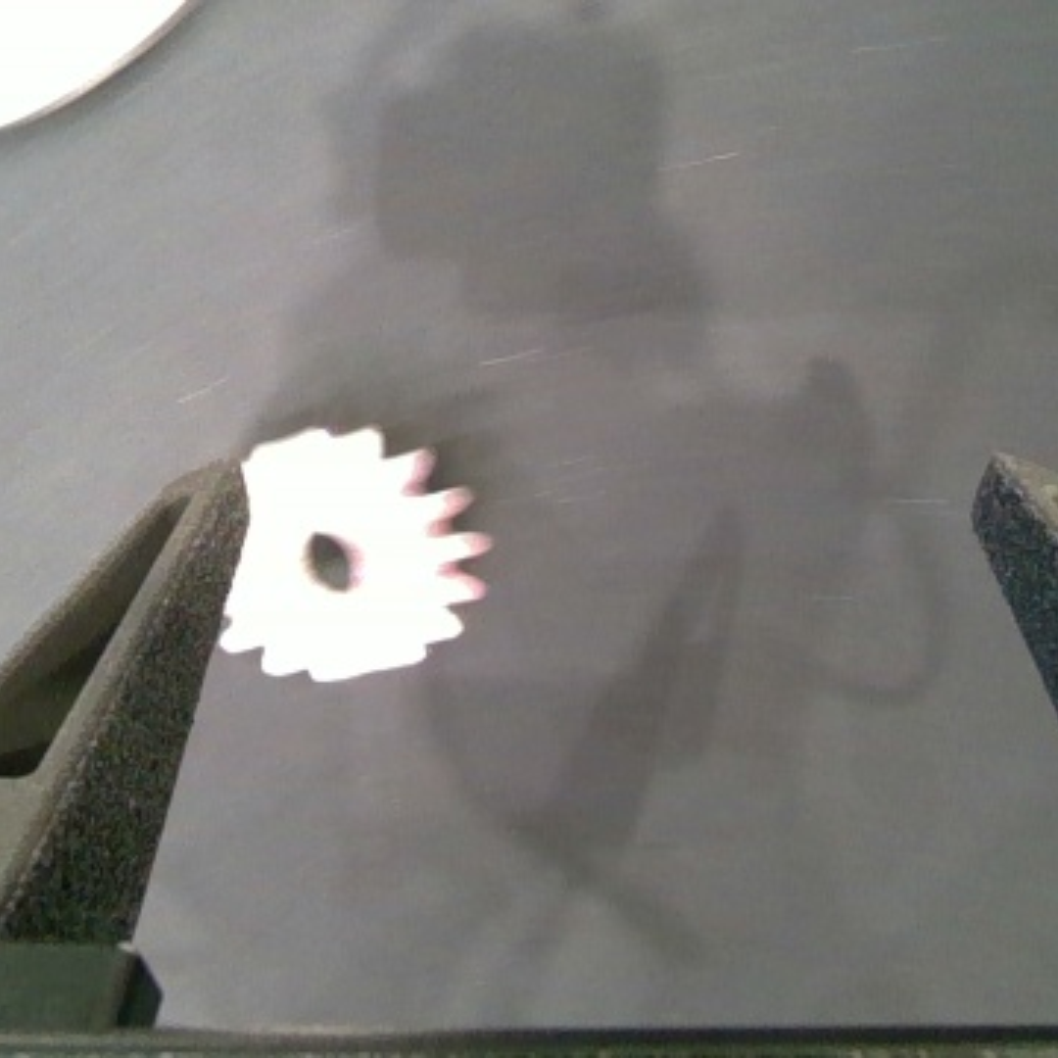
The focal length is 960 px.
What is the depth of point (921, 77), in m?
0.172
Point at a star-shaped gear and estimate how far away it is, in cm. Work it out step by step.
Pixel: (354, 553)
Opposite edges: (342, 680), (374, 429)
Size in the image = √((374 − 342)² + (680 − 429)²) = 253 px
True size ≈ 4.9 cm
Distance from the camera = focal length × true size / size in the image = 960 × 4.9 / 253 = 18.6 cm
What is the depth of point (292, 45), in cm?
17.1
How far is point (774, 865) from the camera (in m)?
0.245
